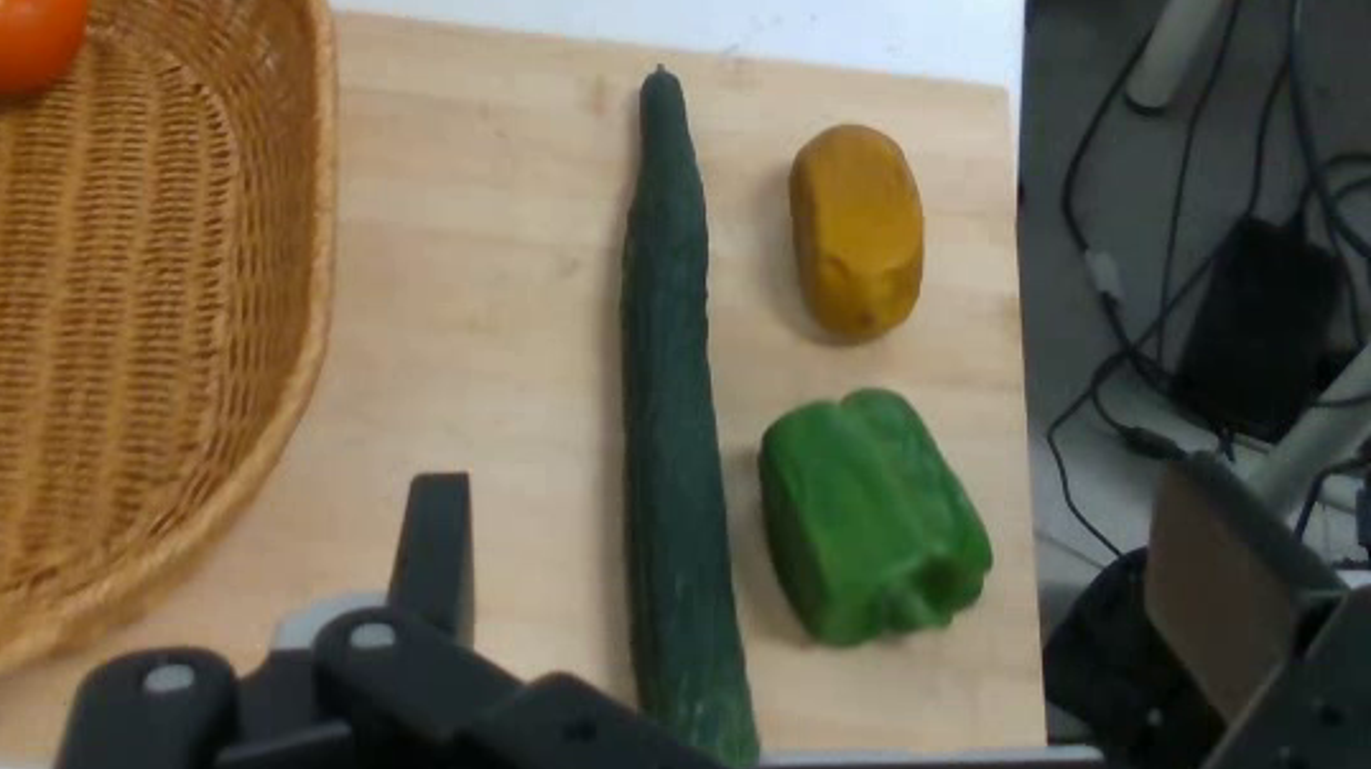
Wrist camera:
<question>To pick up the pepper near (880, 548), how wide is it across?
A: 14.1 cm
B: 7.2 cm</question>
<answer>B</answer>
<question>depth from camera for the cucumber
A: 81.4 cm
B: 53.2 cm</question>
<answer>B</answer>
